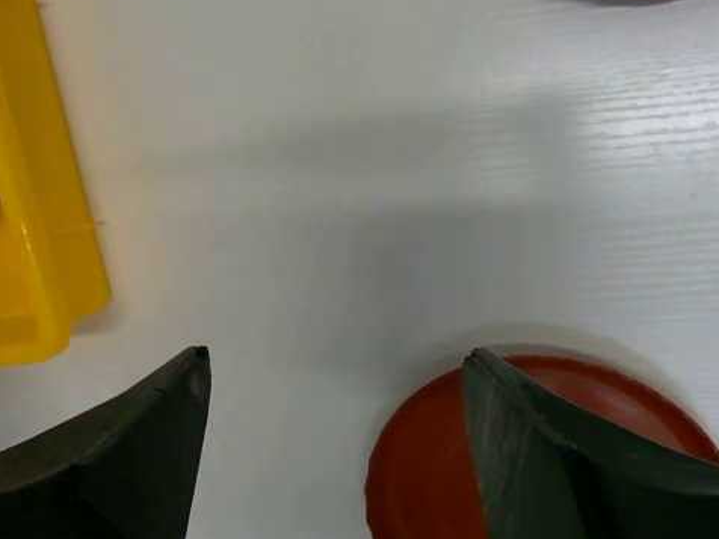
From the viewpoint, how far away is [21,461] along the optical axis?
7.7 centimetres

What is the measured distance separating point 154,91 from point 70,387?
0.20 meters

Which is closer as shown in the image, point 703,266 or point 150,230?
point 703,266

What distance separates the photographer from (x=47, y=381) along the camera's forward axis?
37.7 cm

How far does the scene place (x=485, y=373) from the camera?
0.413 ft

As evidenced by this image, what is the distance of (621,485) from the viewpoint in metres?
0.07

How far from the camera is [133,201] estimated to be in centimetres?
32.9

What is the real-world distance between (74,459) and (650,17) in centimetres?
25.9

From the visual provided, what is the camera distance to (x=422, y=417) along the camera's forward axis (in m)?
0.30

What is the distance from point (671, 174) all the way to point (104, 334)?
0.31 meters

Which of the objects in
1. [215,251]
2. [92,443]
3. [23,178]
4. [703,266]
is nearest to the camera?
[92,443]

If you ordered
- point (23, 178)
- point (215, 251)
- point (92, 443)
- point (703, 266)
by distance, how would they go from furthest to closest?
point (215, 251), point (23, 178), point (703, 266), point (92, 443)

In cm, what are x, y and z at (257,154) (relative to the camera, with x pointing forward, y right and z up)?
(30.2, -5.2, 5.8)

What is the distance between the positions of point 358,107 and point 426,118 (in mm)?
33

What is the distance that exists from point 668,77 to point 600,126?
3.1 cm

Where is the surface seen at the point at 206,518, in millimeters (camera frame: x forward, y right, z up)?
(362, -95, -154)

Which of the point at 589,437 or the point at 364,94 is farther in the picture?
the point at 364,94

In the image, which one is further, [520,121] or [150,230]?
[150,230]

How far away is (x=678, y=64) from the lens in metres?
0.24

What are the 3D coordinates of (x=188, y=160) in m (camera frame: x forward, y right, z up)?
(0.314, -0.091, 0.058)

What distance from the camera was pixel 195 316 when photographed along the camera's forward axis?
13.12 inches

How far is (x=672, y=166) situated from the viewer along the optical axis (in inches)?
9.85

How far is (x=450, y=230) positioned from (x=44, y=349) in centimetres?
21.0
